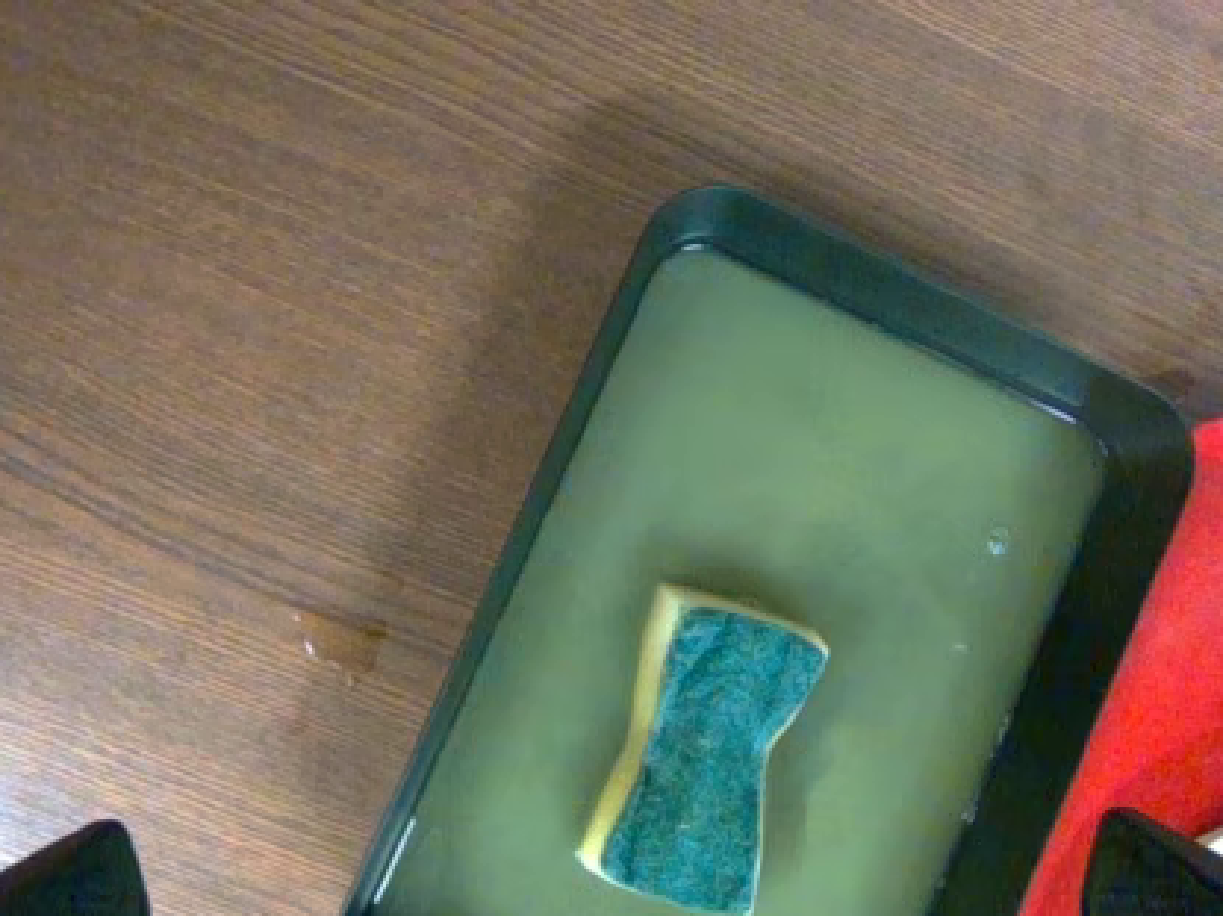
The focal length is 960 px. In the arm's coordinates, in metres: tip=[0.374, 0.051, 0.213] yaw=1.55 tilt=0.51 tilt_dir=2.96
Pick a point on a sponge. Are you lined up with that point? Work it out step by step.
Sponge: pixel (732, 664)
Where the gripper would land: (555, 667)
Gap right in the picture: about 0.053 m
Gap up in the picture: about 0.004 m
Picture right, in the arm's axes = (cos(yaw), sin(yaw)) = (cos(1.55), sin(1.55)) = (0.021, 1.000)
Picture up, in the arm's axes = (-sin(yaw), cos(yaw)) = (-1.000, 0.021)
Move = gap right * picture right + gap up * picture up = 0.053 * (0.021, 1.000) + 0.004 * (-1.000, 0.021) = (-0.003, 0.053) m
Goal = tip + move = (0.374, 0.051) + (-0.003, 0.053) = (0.371, 0.104) m
Distance to move = sqrt((-0.003)^2 + 0.053^2) = 0.053 m
Lined up (within 0.02 m)? 0.053 >= 0.02, so no
